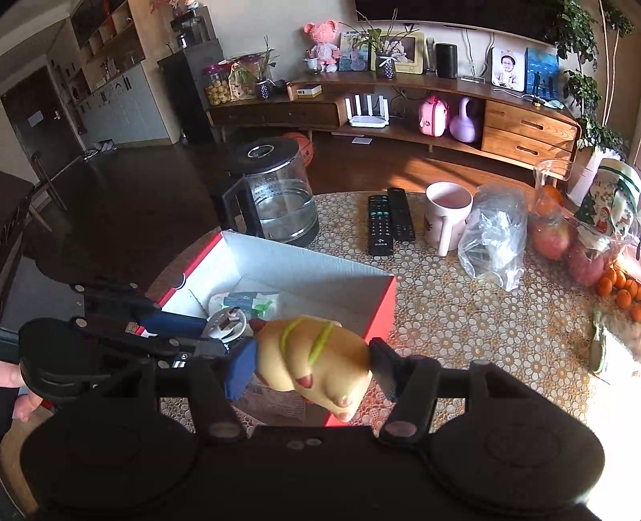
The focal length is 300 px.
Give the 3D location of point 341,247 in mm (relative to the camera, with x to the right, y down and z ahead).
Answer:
(48, -48, 542)

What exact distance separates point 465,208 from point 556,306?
0.23 m

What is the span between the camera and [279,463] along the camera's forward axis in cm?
4.7

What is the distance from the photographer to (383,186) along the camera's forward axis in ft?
4.87

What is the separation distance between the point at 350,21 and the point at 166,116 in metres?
1.99

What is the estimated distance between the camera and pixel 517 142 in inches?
45.22

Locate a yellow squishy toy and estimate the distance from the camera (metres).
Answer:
[317,357], 0.133 metres

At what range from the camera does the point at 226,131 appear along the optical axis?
2.25 meters

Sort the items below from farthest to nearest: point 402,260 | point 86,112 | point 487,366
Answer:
point 86,112
point 402,260
point 487,366

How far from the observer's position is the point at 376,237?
51.8cm

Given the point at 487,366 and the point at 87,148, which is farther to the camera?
the point at 87,148

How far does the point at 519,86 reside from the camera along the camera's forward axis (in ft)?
3.67

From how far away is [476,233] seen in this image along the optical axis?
0.41 meters

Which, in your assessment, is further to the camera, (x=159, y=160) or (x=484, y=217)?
(x=159, y=160)

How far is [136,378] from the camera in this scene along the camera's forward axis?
77 millimetres

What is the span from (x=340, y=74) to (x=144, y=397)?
1.99 meters

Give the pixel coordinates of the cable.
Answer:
(228, 321)

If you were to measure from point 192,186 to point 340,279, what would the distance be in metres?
1.89

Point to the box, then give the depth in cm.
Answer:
(304, 264), 41.3 cm

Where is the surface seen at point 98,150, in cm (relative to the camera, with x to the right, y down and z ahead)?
(-347.0, -198.2, 355.7)
